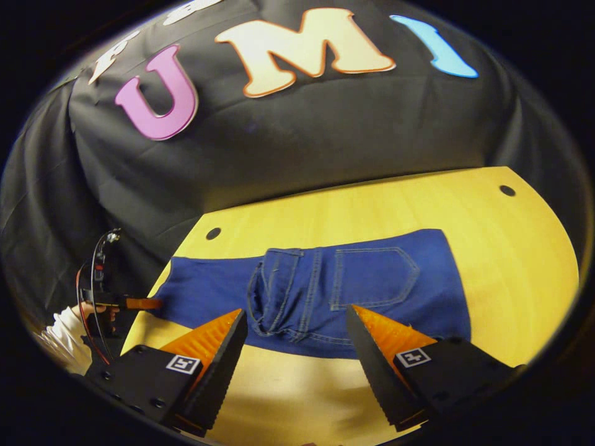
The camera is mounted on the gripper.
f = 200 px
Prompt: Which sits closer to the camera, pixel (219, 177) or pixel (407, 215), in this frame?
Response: pixel (407, 215)

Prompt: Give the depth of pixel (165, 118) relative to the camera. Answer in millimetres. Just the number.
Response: 393

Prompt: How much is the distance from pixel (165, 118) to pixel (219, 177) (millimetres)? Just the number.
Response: 279

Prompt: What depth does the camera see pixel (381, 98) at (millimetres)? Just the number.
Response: 353

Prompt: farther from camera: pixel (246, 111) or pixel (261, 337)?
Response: pixel (246, 111)

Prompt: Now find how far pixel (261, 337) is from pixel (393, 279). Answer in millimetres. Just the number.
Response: 227

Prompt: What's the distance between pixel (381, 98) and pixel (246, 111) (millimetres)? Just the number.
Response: 328

